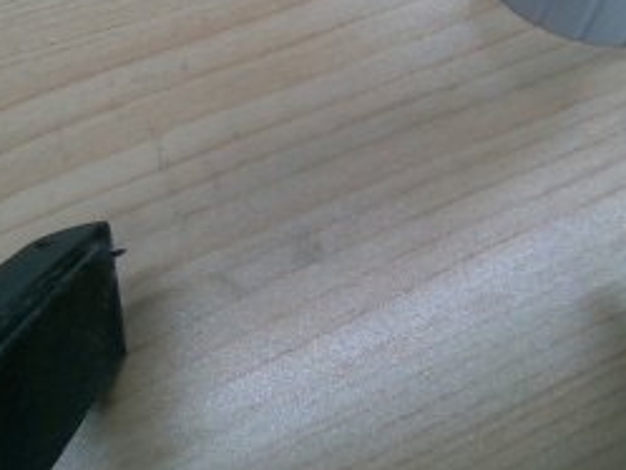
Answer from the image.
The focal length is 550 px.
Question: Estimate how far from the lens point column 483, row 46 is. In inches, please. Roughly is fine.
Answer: 5 in.

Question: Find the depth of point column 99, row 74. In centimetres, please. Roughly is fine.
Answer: 12 cm.

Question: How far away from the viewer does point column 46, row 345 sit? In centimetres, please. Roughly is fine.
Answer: 7 cm.

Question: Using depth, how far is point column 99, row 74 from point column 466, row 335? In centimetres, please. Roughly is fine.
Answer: 10 cm.

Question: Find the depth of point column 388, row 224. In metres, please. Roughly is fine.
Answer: 0.11 m.

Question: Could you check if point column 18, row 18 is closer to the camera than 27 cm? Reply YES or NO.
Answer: YES.

